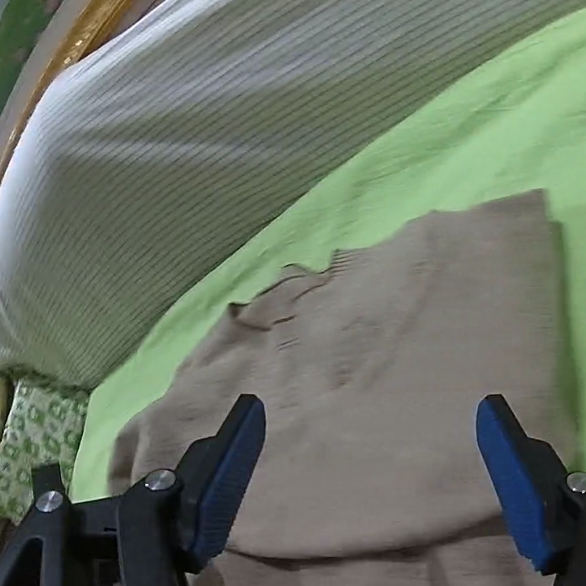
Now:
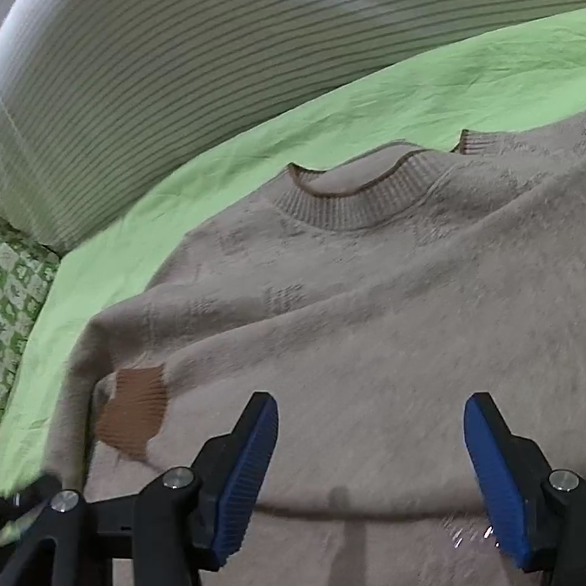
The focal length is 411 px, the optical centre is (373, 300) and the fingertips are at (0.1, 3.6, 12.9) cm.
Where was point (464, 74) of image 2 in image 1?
[356, 188]
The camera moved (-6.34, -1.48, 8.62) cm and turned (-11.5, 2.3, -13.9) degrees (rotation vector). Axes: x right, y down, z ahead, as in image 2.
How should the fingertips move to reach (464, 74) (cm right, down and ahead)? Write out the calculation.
In image 1: (356, 188)
Lens distortion: too large to triangulate
Depth by eye ≈ 27.2 cm
Right of the camera ≈ 6.9 cm
Down from the camera ≈ -17.2 cm
Offset = (right, down, depth) − fingertips = (6.9, -17.2, 27.2) − (0.1, 3.6, 12.9) = (6.8, -20.8, 14.3) cm
Between the fingers? no
